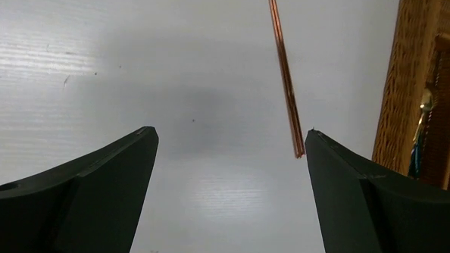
> how much to nudge the hand left or right for the chopstick at (298, 148)
right 83 millimeters
> Along the tool's pointing axis, how far past the tip is the chopstick at (298, 148)?
~125 millimeters
> In this wrist-cam shot, is the wicker tray at (439, 38) right of the fingers? Return a boolean.
true
> How far does the camera sit from the wicker tray at (439, 38)?
~411 millimeters
